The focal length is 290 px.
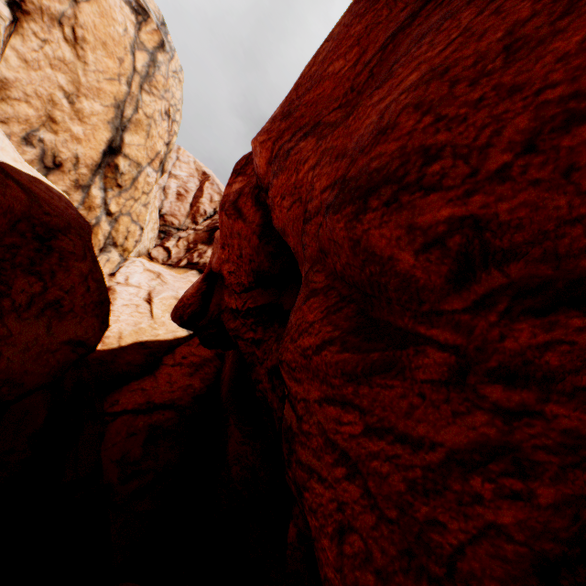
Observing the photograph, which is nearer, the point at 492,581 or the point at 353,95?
the point at 492,581

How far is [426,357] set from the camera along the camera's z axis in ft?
7.68

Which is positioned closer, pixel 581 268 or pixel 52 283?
pixel 581 268

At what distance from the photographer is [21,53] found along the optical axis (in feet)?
38.8

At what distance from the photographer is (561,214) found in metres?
1.67

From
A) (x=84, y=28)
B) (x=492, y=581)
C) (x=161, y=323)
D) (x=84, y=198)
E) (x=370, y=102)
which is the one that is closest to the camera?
(x=492, y=581)

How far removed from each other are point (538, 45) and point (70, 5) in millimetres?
19258

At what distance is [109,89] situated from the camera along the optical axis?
1592 cm

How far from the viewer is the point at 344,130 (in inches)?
123

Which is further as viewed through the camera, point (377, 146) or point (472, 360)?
point (377, 146)

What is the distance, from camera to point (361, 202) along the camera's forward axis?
2502 mm

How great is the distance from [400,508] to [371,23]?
17.3ft

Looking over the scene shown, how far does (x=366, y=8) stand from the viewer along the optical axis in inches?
148

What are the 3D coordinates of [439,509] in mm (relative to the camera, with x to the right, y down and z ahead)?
(1102, 1634, 2211)

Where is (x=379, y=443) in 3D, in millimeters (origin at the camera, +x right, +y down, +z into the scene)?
(786, 1367, 2660)

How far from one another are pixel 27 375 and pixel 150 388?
14118 millimetres

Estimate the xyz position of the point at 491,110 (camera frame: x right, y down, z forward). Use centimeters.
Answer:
(131, -120, 193)

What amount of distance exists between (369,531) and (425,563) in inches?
20.4

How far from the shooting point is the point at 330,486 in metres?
3.01

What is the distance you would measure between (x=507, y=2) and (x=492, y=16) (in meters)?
0.14

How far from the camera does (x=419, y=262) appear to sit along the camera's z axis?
213 centimetres

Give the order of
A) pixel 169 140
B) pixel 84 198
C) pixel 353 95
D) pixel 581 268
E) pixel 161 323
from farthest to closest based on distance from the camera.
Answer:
1. pixel 169 140
2. pixel 161 323
3. pixel 84 198
4. pixel 353 95
5. pixel 581 268

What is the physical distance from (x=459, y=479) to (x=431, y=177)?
7.15 ft
